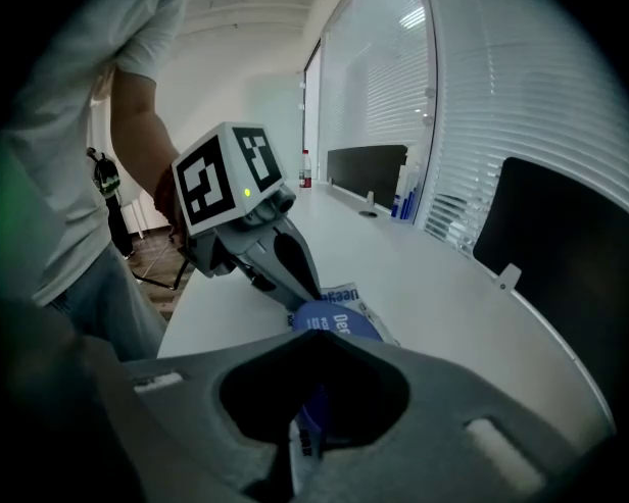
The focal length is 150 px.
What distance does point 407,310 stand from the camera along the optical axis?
0.590ft

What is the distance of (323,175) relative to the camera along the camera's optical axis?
1.23 m

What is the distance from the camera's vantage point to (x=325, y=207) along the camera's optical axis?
1.834ft

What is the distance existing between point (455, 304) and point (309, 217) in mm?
409

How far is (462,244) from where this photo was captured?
304 millimetres

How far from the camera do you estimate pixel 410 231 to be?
1.350 feet

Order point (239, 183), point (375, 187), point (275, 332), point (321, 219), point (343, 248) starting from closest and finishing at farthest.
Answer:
point (239, 183) < point (275, 332) < point (343, 248) < point (321, 219) < point (375, 187)

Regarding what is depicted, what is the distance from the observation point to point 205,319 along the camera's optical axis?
6.38 inches

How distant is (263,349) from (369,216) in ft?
1.64

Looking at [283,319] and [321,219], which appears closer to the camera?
[283,319]

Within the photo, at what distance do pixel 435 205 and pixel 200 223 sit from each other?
1.753 ft

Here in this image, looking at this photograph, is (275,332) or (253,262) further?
(275,332)

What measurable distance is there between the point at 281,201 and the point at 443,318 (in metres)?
0.25

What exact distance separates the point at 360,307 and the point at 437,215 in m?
0.41

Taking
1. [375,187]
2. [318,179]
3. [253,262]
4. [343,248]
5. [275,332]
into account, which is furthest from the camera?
[318,179]

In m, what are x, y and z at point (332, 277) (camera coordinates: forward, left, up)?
(0.238, -0.028, -0.040)

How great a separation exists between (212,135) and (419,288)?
0.997ft

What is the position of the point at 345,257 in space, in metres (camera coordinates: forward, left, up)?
(0.284, -0.058, -0.012)

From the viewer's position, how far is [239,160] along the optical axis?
0.09 metres

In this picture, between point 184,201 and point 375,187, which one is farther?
point 375,187

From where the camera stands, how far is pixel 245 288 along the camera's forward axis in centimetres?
21.2

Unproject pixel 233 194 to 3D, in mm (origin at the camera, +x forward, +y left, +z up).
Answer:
(89, 52, 36)

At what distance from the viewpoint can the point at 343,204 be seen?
616 millimetres
